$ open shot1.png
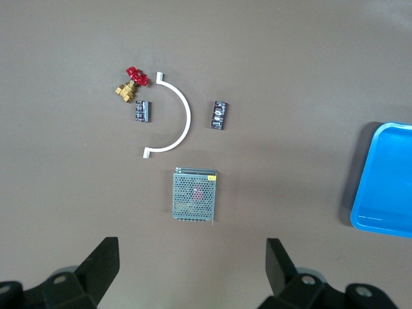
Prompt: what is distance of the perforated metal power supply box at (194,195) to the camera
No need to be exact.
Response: roughly 59 cm

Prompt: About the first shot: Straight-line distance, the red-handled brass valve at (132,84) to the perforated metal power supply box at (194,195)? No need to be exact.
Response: roughly 29 cm

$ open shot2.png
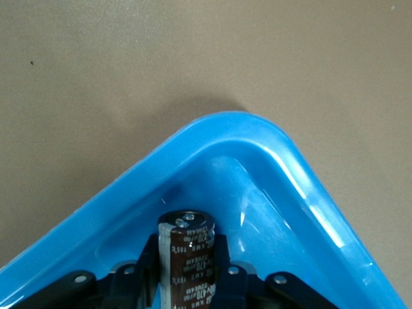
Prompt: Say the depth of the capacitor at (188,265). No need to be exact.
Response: roughly 13 cm

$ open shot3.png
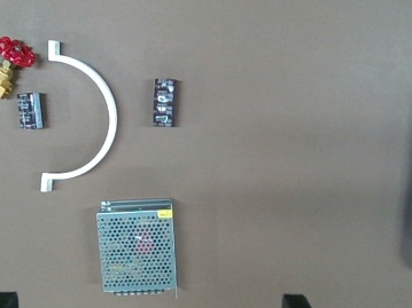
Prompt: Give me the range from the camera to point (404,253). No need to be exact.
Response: roughly 64 cm

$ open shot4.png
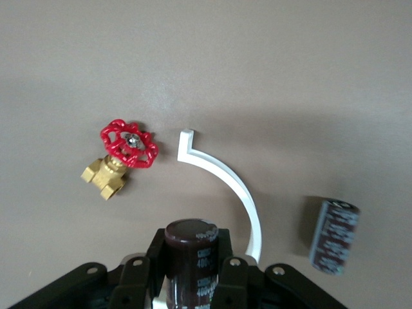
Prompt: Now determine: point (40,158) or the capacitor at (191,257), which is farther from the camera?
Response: point (40,158)

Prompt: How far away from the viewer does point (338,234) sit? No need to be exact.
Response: roughly 21 cm

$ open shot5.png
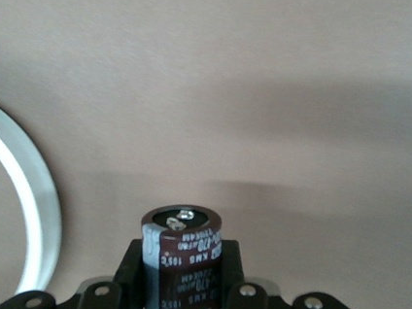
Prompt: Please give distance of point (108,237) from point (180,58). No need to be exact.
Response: roughly 11 cm

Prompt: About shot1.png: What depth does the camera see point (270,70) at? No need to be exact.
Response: roughly 57 cm

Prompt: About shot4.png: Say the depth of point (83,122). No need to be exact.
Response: roughly 25 cm

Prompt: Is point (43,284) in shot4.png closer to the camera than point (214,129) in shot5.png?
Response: no

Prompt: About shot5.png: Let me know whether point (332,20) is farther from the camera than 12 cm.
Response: yes

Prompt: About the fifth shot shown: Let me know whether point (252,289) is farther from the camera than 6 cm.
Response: yes

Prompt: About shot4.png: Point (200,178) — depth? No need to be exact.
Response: roughly 24 cm

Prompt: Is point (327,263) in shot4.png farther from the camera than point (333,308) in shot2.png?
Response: yes

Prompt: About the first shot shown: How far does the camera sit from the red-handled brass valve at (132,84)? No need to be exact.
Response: roughly 55 cm

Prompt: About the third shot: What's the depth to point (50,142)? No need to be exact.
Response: roughly 59 cm

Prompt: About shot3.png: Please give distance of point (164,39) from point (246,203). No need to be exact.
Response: roughly 25 cm

